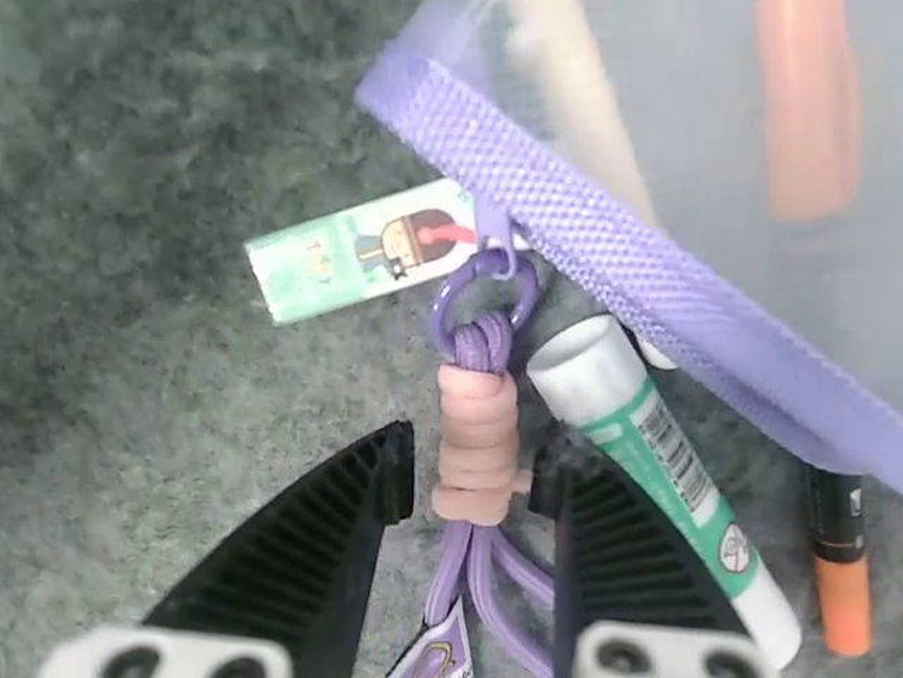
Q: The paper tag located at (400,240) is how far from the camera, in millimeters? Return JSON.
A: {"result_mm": 113}
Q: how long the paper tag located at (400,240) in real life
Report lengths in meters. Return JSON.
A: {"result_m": 0.040}
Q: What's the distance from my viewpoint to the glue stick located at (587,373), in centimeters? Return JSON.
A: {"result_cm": 11.6}
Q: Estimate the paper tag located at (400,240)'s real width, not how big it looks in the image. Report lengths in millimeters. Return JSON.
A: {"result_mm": 16}
